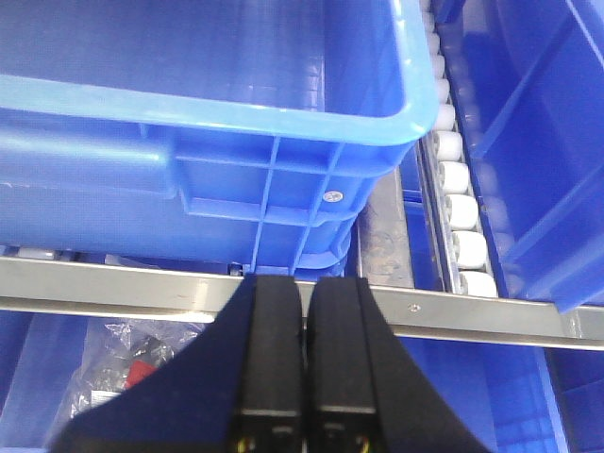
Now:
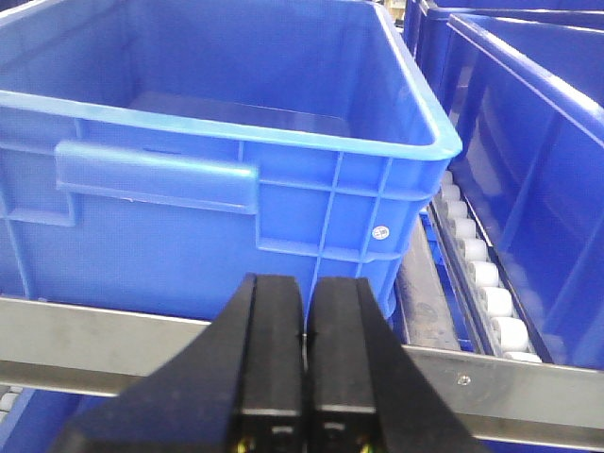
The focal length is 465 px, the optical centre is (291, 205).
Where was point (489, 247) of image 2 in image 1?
[464, 144]
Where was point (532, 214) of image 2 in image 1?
[517, 129]
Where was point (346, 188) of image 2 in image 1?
[288, 164]
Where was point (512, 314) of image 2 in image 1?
[475, 228]
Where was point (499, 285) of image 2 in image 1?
[467, 191]
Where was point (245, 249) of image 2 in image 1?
[174, 212]
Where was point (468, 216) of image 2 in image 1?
[449, 99]
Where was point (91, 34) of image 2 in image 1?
out of view
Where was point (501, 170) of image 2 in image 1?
[494, 57]
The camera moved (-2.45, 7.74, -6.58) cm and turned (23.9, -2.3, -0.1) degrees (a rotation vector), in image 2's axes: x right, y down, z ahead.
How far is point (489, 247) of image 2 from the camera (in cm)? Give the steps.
Match in image 1: (464, 144)
Lens distortion: small
With the camera's turn undone = (464, 144) rotated by (-23.9, 2.3, 0.1) degrees = (492, 343)
Parallax in y = 343 - 247 = 96 px
Pixels from centre = 343 - 205 = 138 px
Depth = (focal length · move down - pixels from centre · move ahead) / parallax = (465 · 7.74 - 138 · (-6.58)) / 96 = (3599.1 - (-908.04)) / 96 = 4507.14 / 96 = 46.9 cm
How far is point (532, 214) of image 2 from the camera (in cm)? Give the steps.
Match in image 1: (517, 129)
Lens distortion: small
With the camera's turn undone = (517, 129) rotated by (-23.9, 2.3, 0.1) degrees = (546, 327)
Parallax in y = 327 - 214 = 113 px
Pixels from centre = 327 - 205 = 122 px
Depth = (focal length · move down - pixels from centre · move ahead) / parallax = (465 · 7.74 - 122 · (-6.58)) / 113 = (3599.1 - (-802.76)) / 113 = 4401.86 / 113 = 39.0 cm
